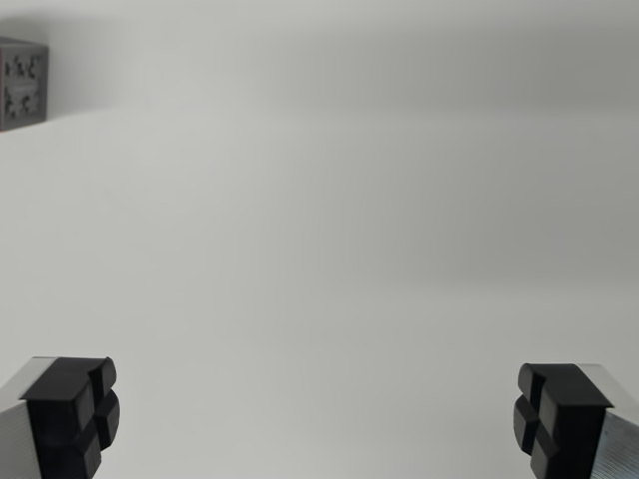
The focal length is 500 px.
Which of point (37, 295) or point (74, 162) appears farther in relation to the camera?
point (37, 295)

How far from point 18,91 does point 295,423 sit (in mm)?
328

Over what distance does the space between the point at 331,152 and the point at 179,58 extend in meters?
0.12

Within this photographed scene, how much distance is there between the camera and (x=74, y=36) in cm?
34.8

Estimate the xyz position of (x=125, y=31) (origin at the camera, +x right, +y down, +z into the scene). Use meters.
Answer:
(-0.137, -0.143, 0.346)

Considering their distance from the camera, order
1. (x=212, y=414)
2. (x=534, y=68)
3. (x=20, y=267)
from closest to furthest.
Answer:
(x=534, y=68)
(x=20, y=267)
(x=212, y=414)

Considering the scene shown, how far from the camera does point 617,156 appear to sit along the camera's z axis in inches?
14.22

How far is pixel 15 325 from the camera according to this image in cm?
42.1

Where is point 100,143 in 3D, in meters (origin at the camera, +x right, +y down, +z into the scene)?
(-0.165, -0.072, 0.370)

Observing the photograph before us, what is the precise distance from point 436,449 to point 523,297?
0.16m

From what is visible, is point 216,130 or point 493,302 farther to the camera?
point 493,302

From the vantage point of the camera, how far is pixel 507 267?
1.282ft

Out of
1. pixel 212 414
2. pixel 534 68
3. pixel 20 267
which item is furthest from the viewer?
pixel 212 414

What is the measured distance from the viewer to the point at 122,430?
17.74 inches

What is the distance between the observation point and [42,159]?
375 mm

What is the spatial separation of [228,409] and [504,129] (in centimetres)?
32.0

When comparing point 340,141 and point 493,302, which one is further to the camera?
point 493,302

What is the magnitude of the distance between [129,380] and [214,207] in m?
0.17

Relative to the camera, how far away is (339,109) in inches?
14.07

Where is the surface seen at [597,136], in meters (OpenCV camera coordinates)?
(0.189, -0.074, 0.357)

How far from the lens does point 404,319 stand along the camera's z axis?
0.41m

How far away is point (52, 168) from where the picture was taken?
0.38 metres

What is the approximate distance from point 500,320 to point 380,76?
0.695ft
